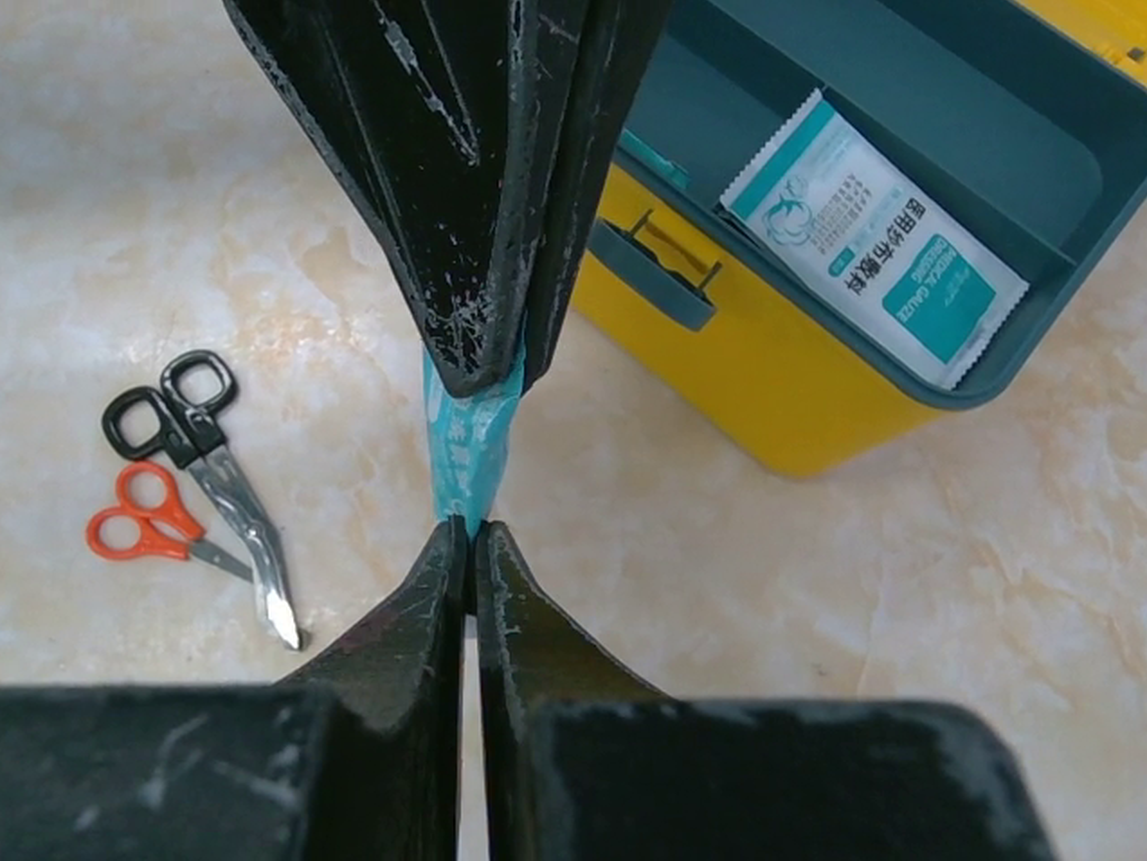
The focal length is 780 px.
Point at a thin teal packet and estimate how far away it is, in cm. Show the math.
Position in the image: (470, 438)
Edges: (429, 440), (508, 440)
Apparent size = 508 - 429 = 79 px
Physical size ~ 1.4 cm
Depth = focal length * physical size / apparent size = 780 * 1.4 / 79 = 13.8 cm
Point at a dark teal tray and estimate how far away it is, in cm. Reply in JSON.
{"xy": [993, 150], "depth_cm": 29.7}
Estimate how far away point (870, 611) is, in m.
0.349
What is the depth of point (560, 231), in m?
0.116
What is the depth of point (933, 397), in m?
0.240
